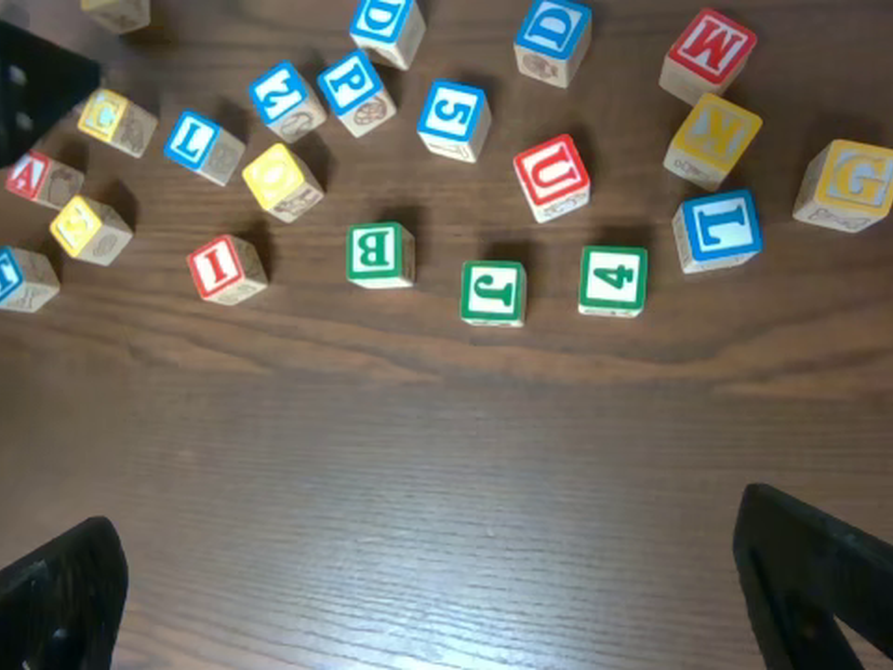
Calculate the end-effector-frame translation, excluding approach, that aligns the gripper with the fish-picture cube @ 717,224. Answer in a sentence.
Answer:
The gripper is lined up with the fish-picture cube @ 717,224 once it moves 141 mm right and 1 mm up.
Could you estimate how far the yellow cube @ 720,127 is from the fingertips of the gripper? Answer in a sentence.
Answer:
The yellow cube @ 720,127 is located 271 mm from the end effector's fingertips.
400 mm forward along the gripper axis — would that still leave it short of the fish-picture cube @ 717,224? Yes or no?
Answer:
no
